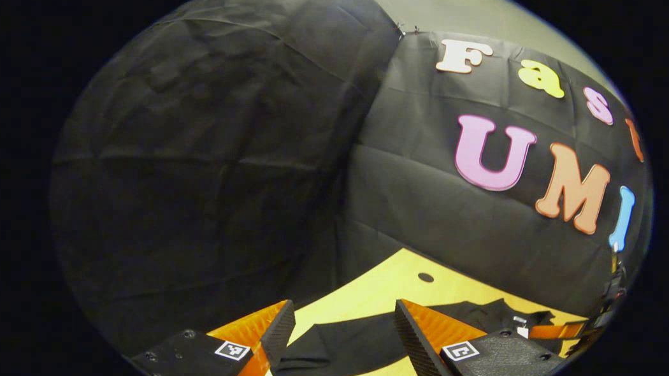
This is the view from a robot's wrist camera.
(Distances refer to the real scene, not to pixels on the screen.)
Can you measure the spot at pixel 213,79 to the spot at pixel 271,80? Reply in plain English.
I'd say 16.1 centimeters.

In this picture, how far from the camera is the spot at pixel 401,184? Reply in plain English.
78.6 centimeters or so.

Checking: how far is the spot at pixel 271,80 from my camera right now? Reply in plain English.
Its depth is about 42.5 centimeters.

